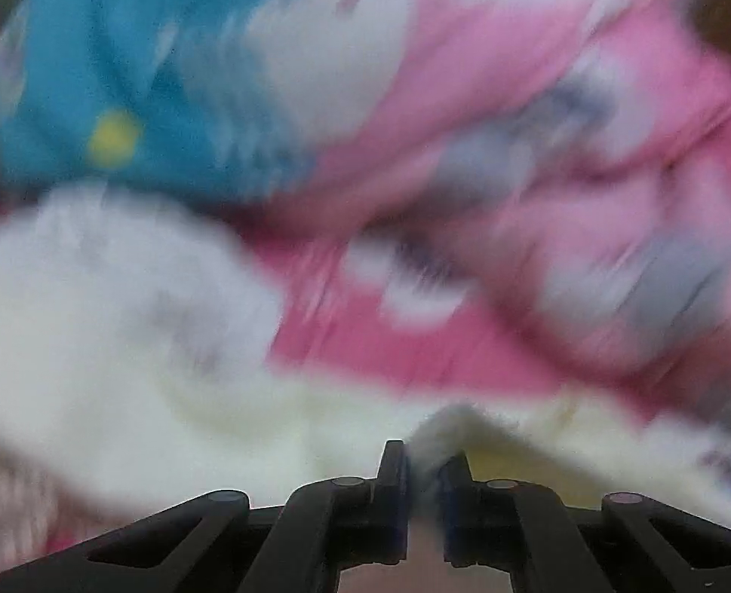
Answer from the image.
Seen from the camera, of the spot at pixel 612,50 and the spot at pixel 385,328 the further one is the spot at pixel 612,50.
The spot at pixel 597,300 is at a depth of 56.5 cm.
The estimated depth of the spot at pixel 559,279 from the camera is 57.7 cm.
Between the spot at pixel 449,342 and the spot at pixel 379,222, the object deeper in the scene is the spot at pixel 379,222.
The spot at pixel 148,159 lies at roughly 55.4 cm from the camera.
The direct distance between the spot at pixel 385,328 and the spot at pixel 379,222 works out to 19.2 cm.
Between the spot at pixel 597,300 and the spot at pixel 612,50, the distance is 42.5 cm.
